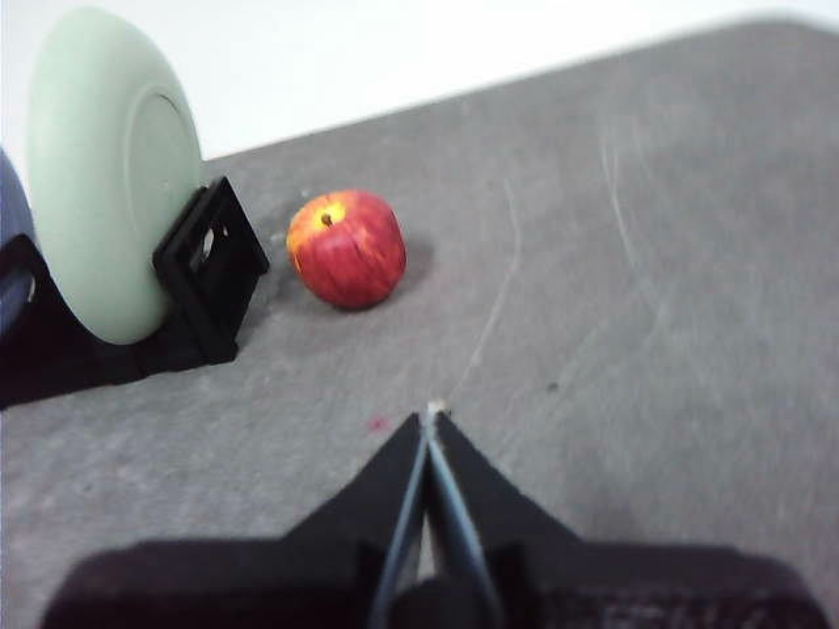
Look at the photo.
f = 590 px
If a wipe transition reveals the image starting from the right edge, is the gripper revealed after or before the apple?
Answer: before
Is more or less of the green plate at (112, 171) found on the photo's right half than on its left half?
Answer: less
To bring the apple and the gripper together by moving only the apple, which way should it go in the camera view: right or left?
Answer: right
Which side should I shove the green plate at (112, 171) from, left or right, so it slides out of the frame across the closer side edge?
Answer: right
